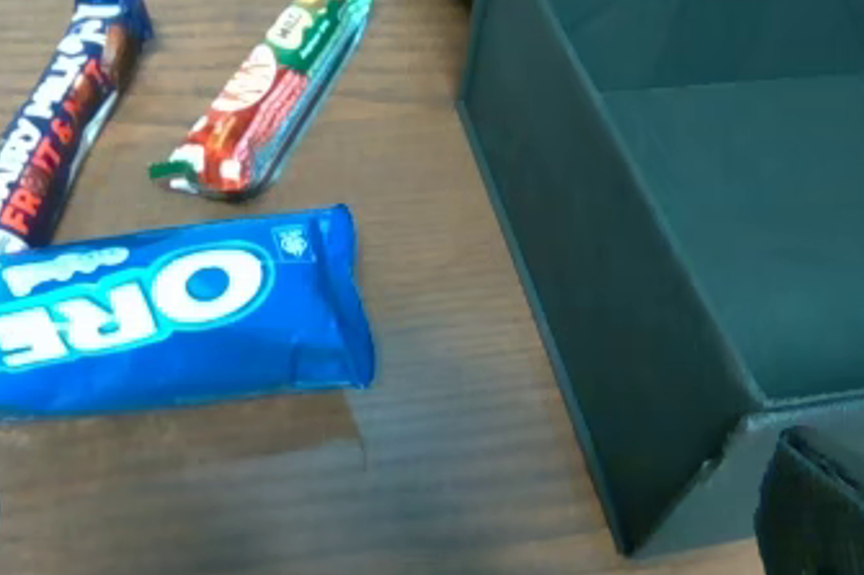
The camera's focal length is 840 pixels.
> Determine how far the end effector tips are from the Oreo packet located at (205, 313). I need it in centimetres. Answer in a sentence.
The Euclidean distance from the gripper fingertips to the Oreo packet located at (205, 313) is 13.2 centimetres.
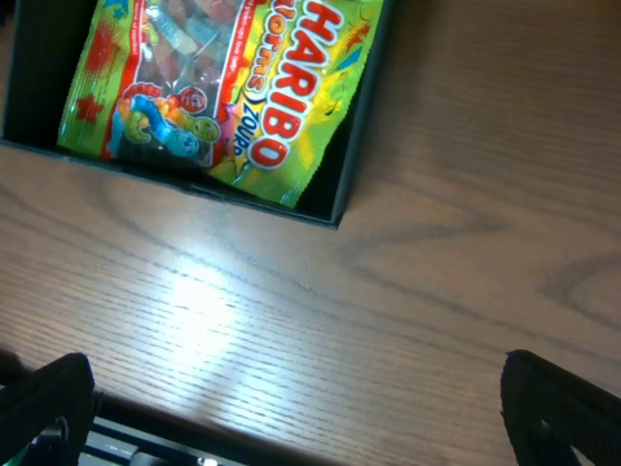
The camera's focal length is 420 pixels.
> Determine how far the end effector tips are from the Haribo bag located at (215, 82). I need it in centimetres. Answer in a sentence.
The Euclidean distance from the gripper fingertips to the Haribo bag located at (215, 82) is 22.1 centimetres.
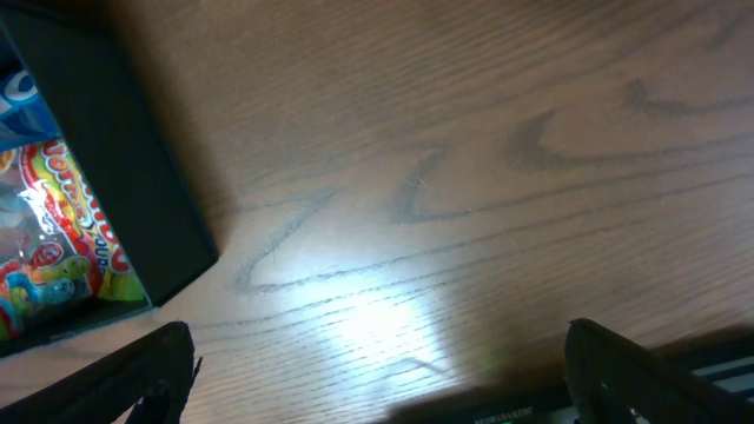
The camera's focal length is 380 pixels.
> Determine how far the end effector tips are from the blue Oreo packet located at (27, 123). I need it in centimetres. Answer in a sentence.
The Euclidean distance from the gripper fingertips to the blue Oreo packet located at (27, 123) is 28.5 centimetres.
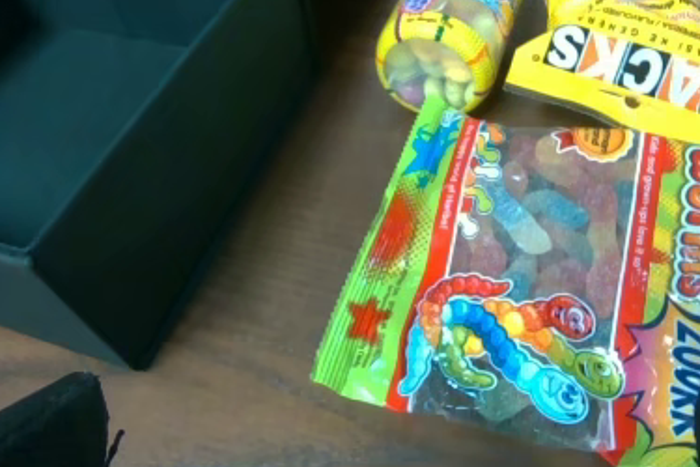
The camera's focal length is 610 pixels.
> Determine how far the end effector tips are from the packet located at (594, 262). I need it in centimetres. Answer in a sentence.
The Euclidean distance from the gripper fingertips to the packet located at (594, 262) is 13.5 centimetres.
